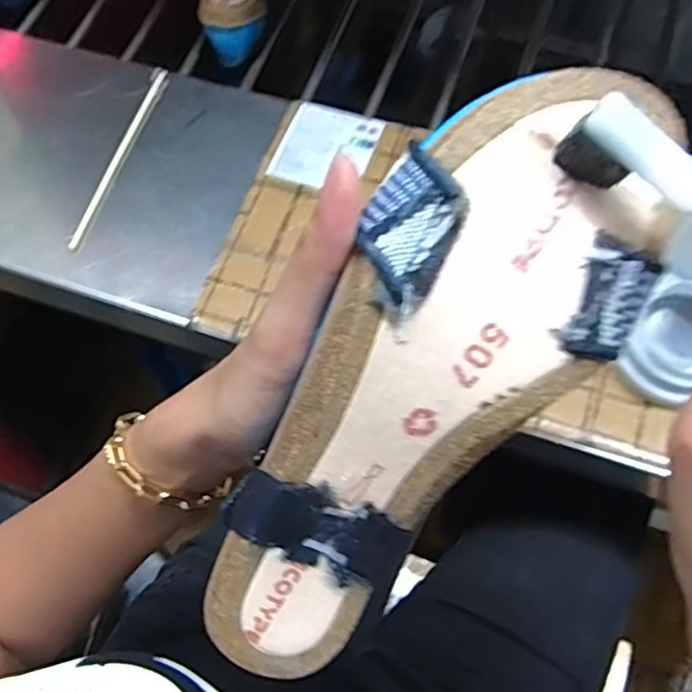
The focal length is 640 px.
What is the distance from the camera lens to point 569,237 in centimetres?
19.9

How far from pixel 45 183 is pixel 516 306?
49.2 cm

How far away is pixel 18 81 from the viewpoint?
64.3 centimetres

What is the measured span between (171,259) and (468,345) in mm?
374

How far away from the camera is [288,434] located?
0.687 feet

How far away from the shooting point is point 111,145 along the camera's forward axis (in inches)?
22.37

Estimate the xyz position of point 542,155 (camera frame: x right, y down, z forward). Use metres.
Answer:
(0.056, -0.054, 0.199)

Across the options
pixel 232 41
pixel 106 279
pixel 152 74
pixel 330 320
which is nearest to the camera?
pixel 330 320

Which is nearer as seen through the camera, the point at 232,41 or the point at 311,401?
the point at 311,401

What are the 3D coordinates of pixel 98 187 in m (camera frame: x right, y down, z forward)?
(-0.211, -0.133, 0.549)

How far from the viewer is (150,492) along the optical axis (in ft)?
0.89

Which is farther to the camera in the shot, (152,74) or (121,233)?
(152,74)

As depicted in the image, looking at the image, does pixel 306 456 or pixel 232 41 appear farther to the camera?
pixel 232 41

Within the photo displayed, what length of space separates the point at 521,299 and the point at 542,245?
0.02 metres

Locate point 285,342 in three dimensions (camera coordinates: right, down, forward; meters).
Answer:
(-0.020, -0.001, 0.209)

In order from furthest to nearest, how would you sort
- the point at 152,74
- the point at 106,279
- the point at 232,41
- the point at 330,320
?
the point at 232,41 > the point at 152,74 > the point at 106,279 > the point at 330,320

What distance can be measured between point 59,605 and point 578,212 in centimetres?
29.7

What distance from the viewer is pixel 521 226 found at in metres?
0.20

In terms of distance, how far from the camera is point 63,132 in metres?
0.59

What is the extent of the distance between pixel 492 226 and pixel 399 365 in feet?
0.16

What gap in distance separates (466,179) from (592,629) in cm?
44.9

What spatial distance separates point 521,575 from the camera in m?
0.54

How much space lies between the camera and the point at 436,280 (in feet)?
0.62
